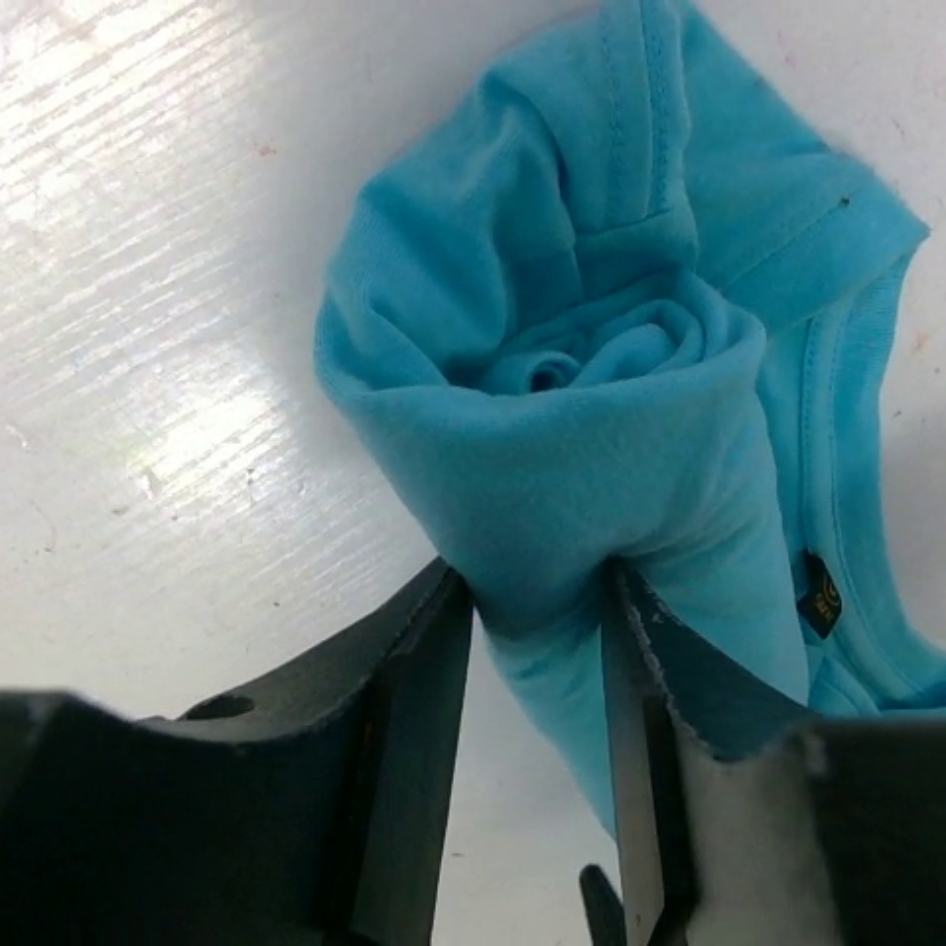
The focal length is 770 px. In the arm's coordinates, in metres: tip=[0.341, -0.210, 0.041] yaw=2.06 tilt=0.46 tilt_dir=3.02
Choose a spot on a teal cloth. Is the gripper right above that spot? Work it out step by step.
Teal cloth: at (611, 306)
Going straight down, the gripper lands at: (536, 569)
Gap right in the picture ≈ 0.017 m
Gap up in the picture ≈ 0.047 m
Picture right, in the arm's axes = (cos(yaw), sin(yaw)) = (cos(2.06), sin(2.06)) = (-0.470, 0.883)
Picture up, in the arm's axes = (-sin(yaw), cos(yaw)) = (-0.883, -0.470)
Move = gap right × picture right + gap up × picture up = 0.017 × (-0.470, 0.883) + 0.047 × (-0.883, -0.470) = (-0.049, -0.007) m
Target = tip + move = (0.341, -0.210) + (-0.049, -0.007) = (0.292, -0.217) m
Distance to move = √((-0.049)² + (-0.007)²) = 0.049 m
Lined up (within 0.02 m)? 0.049 ≥ 0.02, so no
